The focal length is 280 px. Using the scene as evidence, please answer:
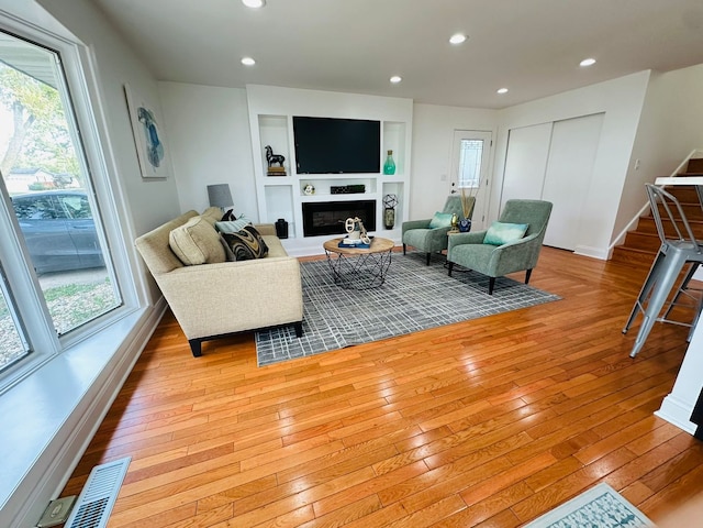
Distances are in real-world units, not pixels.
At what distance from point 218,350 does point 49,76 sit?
203 centimetres

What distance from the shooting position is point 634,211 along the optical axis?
4.05m

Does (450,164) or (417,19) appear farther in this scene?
(450,164)

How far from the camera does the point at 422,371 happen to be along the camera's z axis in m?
1.78

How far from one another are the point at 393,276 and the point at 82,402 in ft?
9.24

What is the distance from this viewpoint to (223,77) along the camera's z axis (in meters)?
3.58

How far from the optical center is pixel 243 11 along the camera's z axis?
2.15 m

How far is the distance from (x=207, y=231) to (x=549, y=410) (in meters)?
2.49

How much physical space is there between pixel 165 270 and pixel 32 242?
2.09 feet

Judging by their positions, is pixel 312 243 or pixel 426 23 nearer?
pixel 426 23

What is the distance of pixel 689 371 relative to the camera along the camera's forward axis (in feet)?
4.32

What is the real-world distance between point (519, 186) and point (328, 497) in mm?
5865

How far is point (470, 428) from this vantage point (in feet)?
4.47

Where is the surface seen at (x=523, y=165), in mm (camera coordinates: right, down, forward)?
(3191, -1825, 5176)

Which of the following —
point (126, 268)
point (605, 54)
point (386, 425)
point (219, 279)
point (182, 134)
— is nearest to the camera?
point (386, 425)

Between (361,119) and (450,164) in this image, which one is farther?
(450,164)

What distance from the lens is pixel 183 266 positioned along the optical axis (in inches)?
74.5

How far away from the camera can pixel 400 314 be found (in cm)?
252

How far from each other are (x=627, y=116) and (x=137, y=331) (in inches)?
235

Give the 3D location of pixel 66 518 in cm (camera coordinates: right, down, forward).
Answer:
(-103, 92, 101)

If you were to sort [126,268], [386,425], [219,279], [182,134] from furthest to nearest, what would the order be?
[182,134]
[126,268]
[219,279]
[386,425]

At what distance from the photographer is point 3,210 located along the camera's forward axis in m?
1.37

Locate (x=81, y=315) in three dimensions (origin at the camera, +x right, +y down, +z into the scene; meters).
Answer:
(-1.83, 0.35, 1.89)
